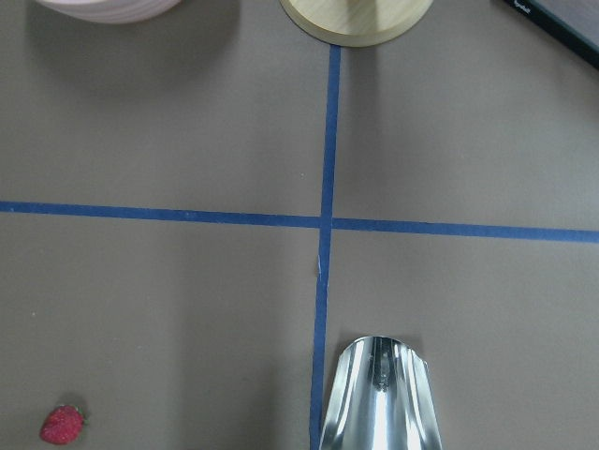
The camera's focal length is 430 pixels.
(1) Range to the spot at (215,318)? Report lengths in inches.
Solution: Somewhere near 15.1 in.
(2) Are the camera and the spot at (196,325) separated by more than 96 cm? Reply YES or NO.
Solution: NO.
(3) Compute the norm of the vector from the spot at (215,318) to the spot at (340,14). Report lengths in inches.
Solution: approx 11.4 in
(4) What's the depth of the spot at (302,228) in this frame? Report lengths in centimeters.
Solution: Looks like 38.5 cm.
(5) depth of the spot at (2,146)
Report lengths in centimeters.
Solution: Roughly 40.5 cm from the viewpoint.
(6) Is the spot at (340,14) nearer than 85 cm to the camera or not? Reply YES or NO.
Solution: YES.
